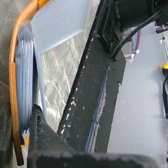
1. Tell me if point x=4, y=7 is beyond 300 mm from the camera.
No.
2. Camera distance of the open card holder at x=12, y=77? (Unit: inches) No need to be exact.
Somewhere near 5 in.
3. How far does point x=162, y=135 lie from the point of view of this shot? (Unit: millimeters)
The depth is 694 mm.
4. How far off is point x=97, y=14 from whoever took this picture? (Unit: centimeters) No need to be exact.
The depth is 39 cm.
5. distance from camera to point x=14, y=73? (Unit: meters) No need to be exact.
Point x=14, y=73 sits about 0.12 m away.
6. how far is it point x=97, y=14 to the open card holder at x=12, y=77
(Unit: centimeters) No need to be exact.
Just about 31 cm.
